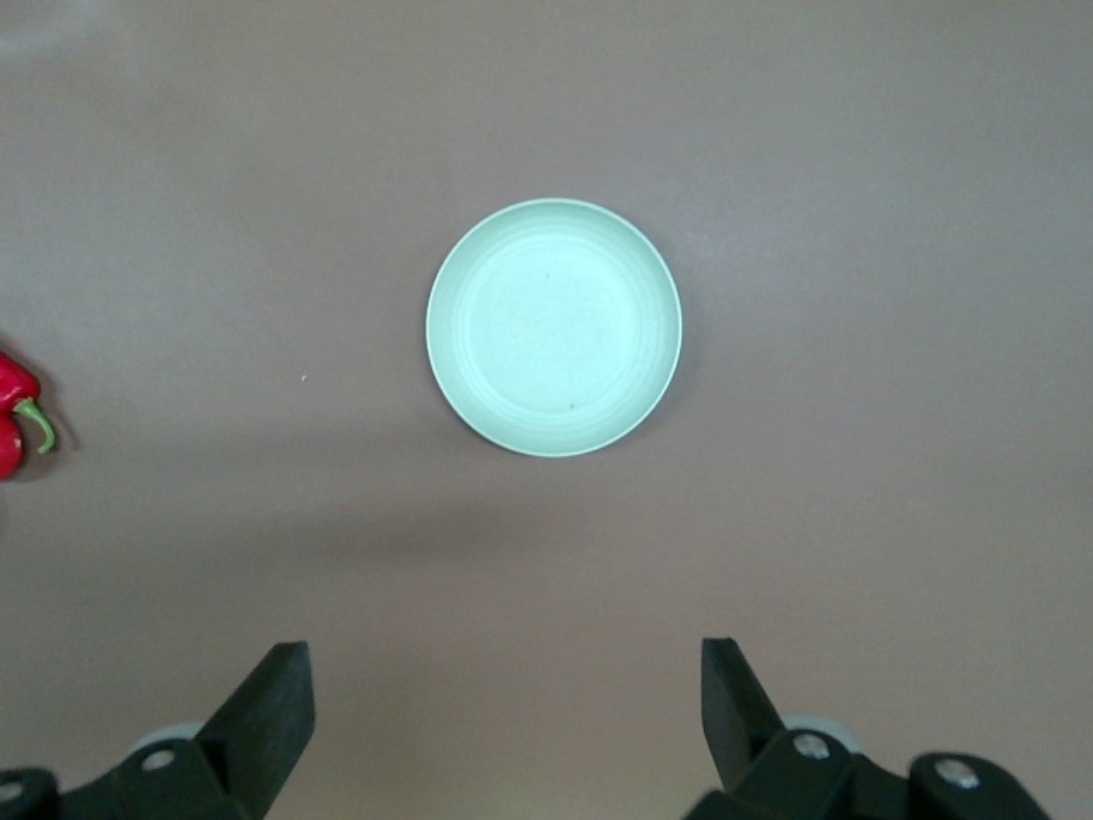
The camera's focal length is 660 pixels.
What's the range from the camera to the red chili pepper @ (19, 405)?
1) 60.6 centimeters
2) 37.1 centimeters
1) 60.6 centimeters
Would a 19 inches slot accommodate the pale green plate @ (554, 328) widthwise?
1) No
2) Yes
2) Yes
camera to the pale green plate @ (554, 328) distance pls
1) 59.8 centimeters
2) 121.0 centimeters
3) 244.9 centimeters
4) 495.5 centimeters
1) 59.8 centimeters
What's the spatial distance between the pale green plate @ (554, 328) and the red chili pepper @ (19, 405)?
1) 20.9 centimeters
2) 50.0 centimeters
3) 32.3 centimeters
2) 50.0 centimeters
